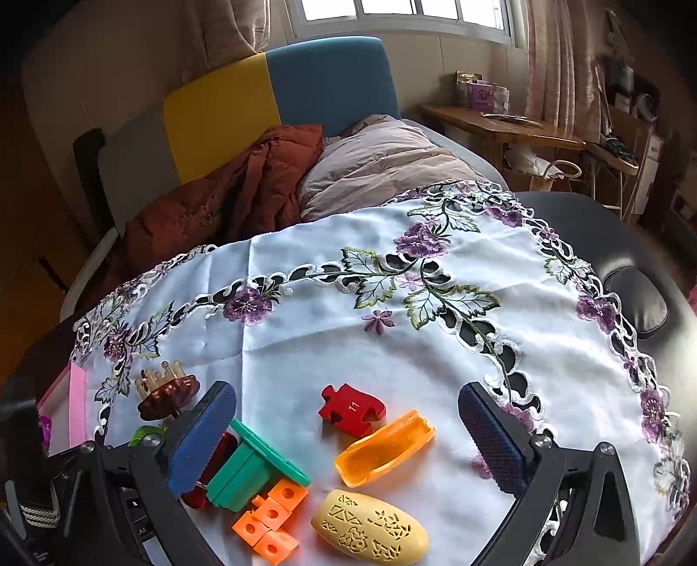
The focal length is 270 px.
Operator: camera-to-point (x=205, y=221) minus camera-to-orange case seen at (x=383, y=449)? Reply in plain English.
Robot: It's 356 millimetres farther away.
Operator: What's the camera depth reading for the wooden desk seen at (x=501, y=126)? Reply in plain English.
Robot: 586 millimetres from the camera.
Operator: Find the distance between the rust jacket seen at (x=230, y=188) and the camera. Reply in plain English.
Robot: 544 millimetres from the camera.
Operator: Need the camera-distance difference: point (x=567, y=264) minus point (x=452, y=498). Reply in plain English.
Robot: Roughly 112 millimetres farther from the camera.
